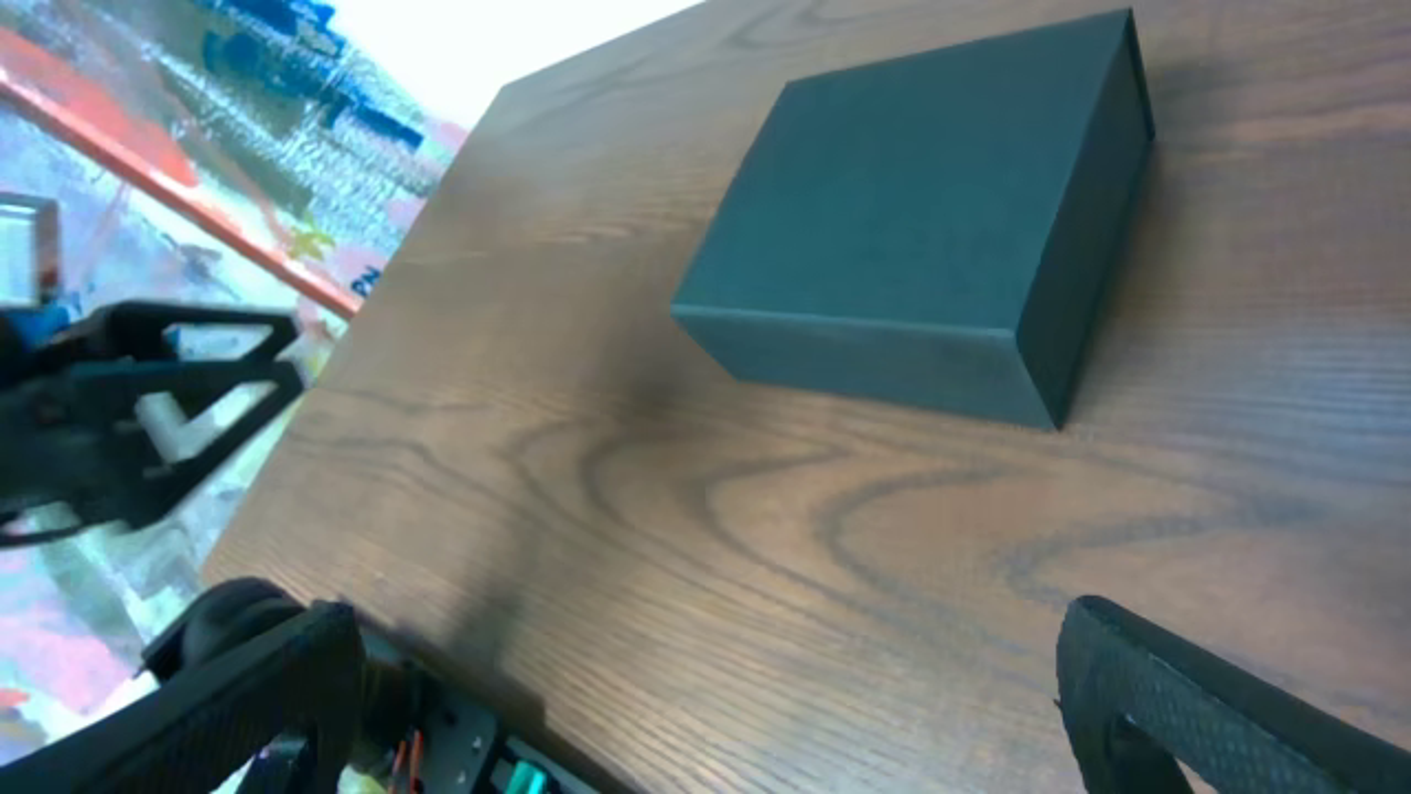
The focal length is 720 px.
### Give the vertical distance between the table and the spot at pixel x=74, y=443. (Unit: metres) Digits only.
0.274

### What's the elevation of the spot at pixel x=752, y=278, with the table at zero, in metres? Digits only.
0.083

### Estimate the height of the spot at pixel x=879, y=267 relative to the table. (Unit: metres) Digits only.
0.083

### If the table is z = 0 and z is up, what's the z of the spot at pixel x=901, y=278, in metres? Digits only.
0.082

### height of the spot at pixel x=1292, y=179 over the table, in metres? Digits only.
0.000

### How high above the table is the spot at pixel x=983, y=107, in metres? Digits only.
0.083

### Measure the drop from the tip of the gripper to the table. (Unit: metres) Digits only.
0.246

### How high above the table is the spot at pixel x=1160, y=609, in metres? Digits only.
0.000

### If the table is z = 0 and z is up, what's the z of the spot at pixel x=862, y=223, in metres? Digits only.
0.083

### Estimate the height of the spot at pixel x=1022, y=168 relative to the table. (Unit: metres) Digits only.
0.084

